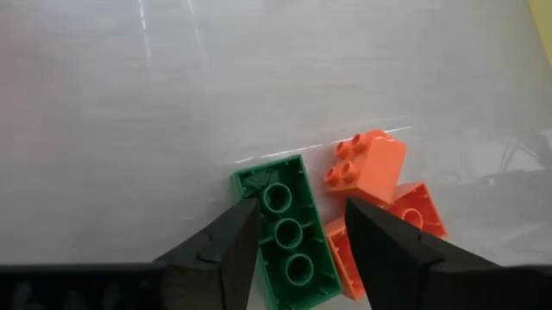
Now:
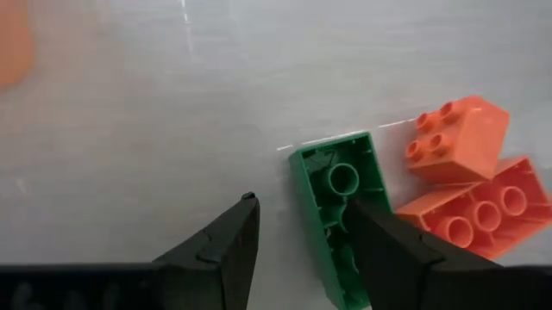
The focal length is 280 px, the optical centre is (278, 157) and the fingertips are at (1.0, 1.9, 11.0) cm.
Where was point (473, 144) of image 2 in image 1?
[375, 173]
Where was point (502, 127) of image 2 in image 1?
[400, 157]
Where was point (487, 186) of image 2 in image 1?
[391, 208]
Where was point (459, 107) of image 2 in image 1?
[365, 139]
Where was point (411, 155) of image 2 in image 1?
[329, 180]
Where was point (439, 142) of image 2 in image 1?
[348, 170]
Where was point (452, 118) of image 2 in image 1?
[360, 148]
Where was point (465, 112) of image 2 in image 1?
[369, 144]
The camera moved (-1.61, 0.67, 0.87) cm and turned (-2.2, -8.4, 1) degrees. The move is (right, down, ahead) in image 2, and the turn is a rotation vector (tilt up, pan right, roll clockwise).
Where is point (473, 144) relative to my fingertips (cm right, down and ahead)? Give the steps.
In image 1: (375, 173)
Lens distortion: small
Without the rotation = (375, 173) rotated by (2.2, 8.4, -1) degrees = (424, 161)
Parallax in x = 424 - 473 = -49 px
Pixels from centre = 424 - 278 = 146 px
Depth = (focal length * move right - pixels from centre * move ahead) / parallax = (280 * (-1.61) - 146 * 0.87) / (-49) = (-450.8 - 127.02) / (-49) = -577.82 / (-49) = 11.8 cm
Right of the camera = (x - centre x) * depth / focal length = (473 - 278) * 11.8 / 280 = 8.2 cm
Down from the camera = (y - centre y) * depth / focal length = (144 - 157) * 11.8 / 280 = -0.5 cm
From the fingertips = (right, down, depth) - fingertips = (8.2, -0.5, 11.8) - (1.0, 1.9, 11.0) = (7.2, -2.4, 0.8) cm
Between the fingers? no
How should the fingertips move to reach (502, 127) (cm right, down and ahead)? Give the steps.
In image 1: (400, 157)
Lens distortion: small
Without the rotation = (400, 157) rotated by (2.2, 8.4, -1) degrees = (453, 143)
Parallax in x = 453 - 502 = -49 px
Pixels from centre = 453 - 278 = 175 px
Depth = (focal length * move right - pixels from centre * move ahead) / parallax = (280 * (-1.61) - 175 * 0.87) / (-49) = (-450.8 - 152.25) / (-49) = -603.05 / (-49) = 12.3 cm
Right of the camera ≈ 10.0 cm
Down from the camera ≈ -1.4 cm
From the fingertips = (right, down, depth) - fingertips = (10.0, -1.4, 12.3) - (1.0, 1.9, 11.0) = (9.0, -3.3, 1.3) cm
Between the fingers? no
